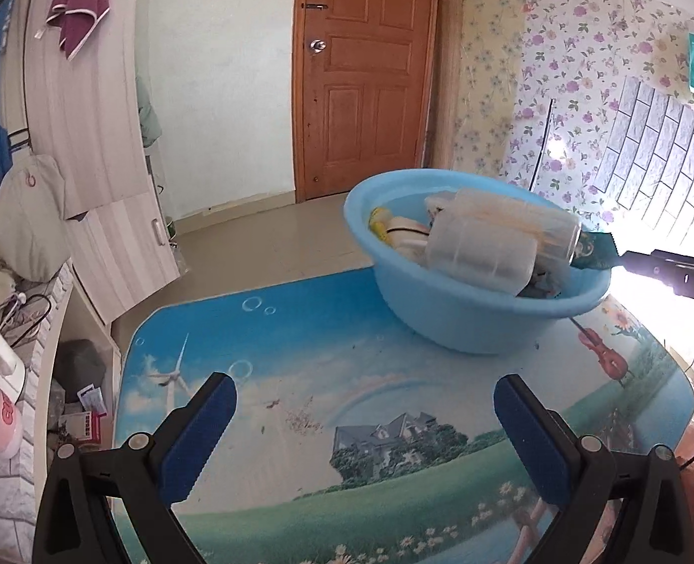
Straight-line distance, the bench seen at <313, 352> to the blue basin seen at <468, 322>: 0.122 metres.
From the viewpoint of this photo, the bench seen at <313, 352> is 0.241 metres away.
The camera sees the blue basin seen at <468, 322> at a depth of 0.209 metres.
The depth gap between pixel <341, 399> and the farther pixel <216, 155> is 1.091 metres.
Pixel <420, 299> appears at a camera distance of 0.217 metres.
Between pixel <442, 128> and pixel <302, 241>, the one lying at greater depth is pixel <442, 128>.
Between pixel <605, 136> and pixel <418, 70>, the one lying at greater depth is pixel <418, 70>.
